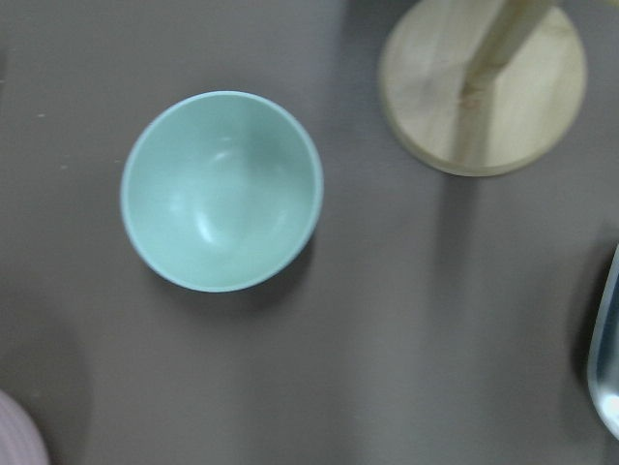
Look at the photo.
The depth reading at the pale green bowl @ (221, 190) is 349 mm.
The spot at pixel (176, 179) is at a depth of 336 mm.
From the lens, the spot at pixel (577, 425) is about 316 mm away.
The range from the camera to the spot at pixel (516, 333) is 326 mm.
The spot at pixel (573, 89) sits 326 mm from the camera.
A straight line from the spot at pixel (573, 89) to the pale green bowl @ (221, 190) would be 272 mm long.
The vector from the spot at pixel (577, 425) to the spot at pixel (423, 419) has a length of 108 mm.
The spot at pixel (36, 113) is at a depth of 378 mm.
